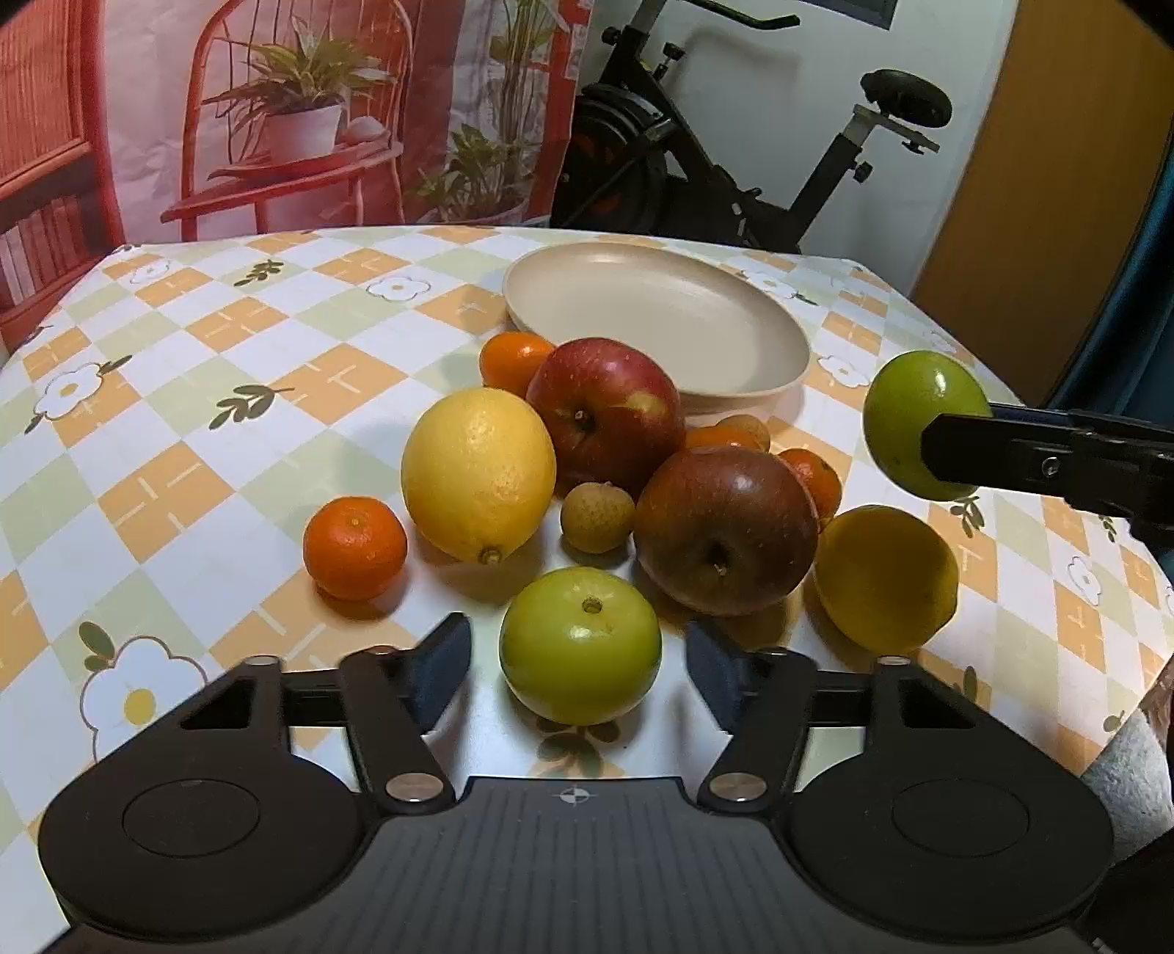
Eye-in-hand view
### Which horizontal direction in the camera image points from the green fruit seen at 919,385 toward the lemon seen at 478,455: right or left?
left

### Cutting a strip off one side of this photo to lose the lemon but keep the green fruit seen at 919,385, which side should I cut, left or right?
left

